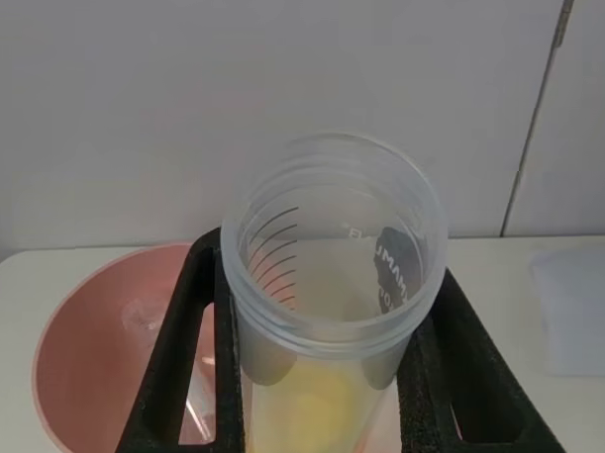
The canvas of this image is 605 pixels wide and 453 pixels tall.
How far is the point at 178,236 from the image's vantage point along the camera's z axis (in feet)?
1.561

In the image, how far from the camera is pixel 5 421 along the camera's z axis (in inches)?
15.52

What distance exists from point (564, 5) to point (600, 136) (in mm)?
100

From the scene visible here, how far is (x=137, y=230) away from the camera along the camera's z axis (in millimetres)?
472

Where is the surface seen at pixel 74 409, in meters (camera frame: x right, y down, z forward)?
(-0.129, 0.104, 0.346)

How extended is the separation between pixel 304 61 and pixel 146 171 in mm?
134

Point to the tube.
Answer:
(315, 412)

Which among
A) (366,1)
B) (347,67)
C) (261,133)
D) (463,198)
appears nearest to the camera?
(366,1)

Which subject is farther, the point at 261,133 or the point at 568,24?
the point at 261,133

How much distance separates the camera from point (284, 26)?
13.93 inches

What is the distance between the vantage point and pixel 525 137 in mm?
411

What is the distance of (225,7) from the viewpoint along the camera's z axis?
344 mm

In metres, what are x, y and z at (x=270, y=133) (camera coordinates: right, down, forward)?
(-0.021, -0.058, 0.406)

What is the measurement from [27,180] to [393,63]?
256 mm

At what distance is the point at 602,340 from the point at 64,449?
1.067 feet

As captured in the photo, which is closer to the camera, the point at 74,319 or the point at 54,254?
the point at 74,319

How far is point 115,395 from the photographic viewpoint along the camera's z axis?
382 millimetres

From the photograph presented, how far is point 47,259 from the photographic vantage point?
0.483 metres
